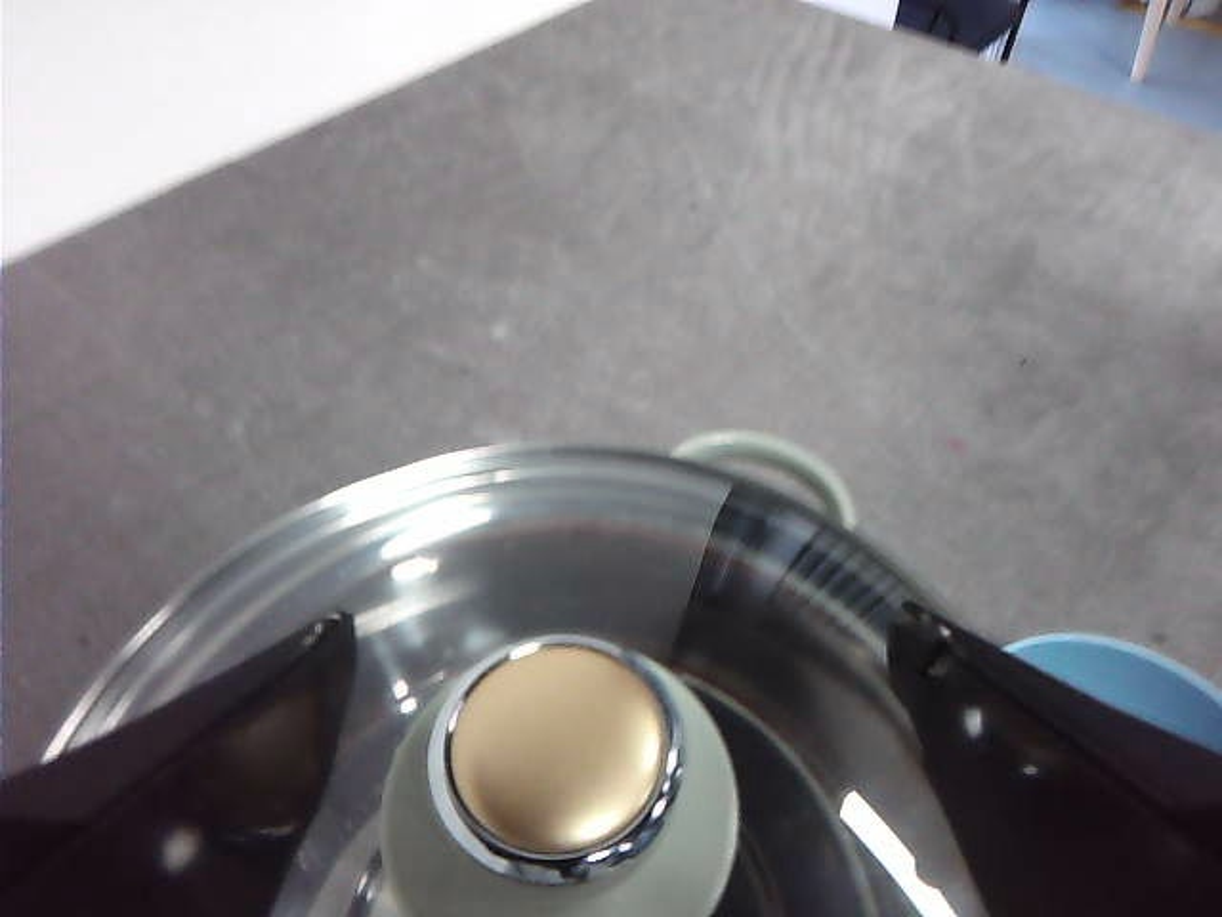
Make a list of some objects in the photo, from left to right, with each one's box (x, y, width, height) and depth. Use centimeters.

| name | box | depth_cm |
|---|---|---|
| silver metal pot lid | [48, 447, 935, 470] | 25.9 |
| blue cup | [1006, 632, 216, 123] | 32.1 |

